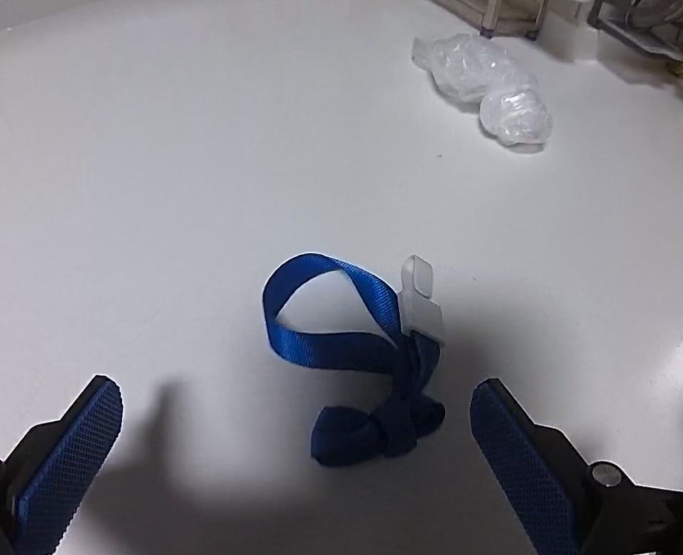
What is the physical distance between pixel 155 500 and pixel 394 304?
0.109 m

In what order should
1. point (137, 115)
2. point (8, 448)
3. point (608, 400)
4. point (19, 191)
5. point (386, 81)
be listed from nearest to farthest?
point (8, 448), point (608, 400), point (19, 191), point (137, 115), point (386, 81)

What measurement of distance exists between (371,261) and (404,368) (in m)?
0.053

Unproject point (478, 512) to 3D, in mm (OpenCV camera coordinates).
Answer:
(47, 78, 126)

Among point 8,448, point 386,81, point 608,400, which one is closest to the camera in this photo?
point 8,448

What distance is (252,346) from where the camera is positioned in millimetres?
152

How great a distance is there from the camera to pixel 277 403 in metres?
0.141

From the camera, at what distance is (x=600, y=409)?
153 mm

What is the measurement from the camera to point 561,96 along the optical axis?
309mm

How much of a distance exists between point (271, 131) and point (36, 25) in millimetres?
339

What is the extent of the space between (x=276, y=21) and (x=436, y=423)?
1.102 ft

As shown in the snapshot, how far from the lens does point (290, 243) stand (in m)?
0.182

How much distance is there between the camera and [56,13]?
1.074 feet

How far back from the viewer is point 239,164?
0.208 meters

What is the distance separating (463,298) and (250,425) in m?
0.099

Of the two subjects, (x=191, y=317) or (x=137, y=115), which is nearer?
(x=191, y=317)

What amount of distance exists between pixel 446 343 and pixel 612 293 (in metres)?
0.102

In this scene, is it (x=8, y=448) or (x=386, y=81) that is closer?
(x=8, y=448)

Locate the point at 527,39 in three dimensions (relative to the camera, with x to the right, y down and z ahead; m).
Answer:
(0.202, -0.244, 0.377)

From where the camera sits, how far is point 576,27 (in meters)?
0.339

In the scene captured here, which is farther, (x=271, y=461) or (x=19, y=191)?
(x=19, y=191)

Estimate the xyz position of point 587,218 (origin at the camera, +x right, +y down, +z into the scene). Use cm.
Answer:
(14.2, -3.1, 21.9)

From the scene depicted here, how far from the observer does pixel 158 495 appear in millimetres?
116
